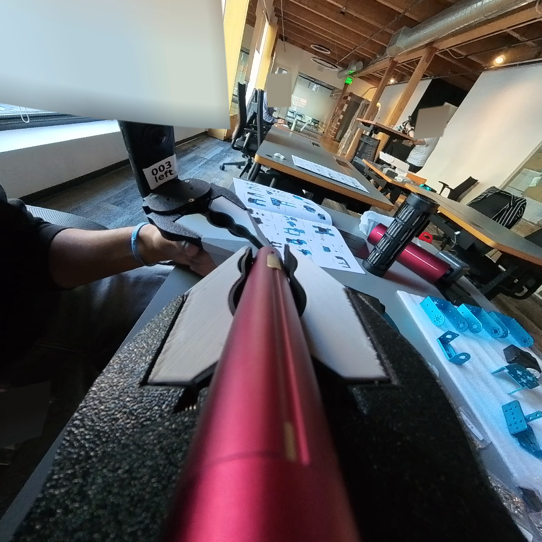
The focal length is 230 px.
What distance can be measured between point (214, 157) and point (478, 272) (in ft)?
11.403

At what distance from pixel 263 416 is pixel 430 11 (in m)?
7.008

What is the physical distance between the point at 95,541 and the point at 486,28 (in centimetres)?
632.9

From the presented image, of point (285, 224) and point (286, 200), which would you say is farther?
point (286, 200)

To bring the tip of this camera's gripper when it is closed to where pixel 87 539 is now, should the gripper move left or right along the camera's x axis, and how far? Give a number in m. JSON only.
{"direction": "left", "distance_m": 0.028}

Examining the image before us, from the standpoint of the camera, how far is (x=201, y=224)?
0.725 ft

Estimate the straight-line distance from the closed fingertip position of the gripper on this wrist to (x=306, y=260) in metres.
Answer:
0.042

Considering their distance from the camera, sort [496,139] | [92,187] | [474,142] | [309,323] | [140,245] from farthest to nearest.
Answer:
[474,142]
[496,139]
[92,187]
[140,245]
[309,323]

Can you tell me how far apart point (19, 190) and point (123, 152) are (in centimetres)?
103.3

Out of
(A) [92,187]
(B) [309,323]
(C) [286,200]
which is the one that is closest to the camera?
(B) [309,323]

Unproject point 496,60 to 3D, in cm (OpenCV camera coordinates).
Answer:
(447.1, -418.5, 451.6)

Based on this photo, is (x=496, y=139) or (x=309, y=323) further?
(x=496, y=139)

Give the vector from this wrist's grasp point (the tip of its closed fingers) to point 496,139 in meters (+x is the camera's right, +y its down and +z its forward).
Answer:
(4.429, -2.568, 4.309)

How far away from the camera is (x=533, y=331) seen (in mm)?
2323

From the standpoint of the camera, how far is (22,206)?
324 millimetres

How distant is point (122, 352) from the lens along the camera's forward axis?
7.0 cm

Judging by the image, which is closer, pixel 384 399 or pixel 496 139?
pixel 384 399

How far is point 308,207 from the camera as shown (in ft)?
2.293

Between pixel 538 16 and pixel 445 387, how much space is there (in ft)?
17.735

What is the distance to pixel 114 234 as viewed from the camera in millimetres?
326

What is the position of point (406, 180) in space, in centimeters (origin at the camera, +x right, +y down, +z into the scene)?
(150.4, -101.1, 253.3)

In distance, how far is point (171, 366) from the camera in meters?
0.066

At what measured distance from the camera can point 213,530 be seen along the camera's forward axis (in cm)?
3.7

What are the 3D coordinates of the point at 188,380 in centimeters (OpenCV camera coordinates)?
(-2.3, 3.0, 6.3)

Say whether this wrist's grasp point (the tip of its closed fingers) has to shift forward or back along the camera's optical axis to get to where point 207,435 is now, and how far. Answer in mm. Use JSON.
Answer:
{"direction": "back", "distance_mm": 105}

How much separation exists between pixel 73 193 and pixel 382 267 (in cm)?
214.0

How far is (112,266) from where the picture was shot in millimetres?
335
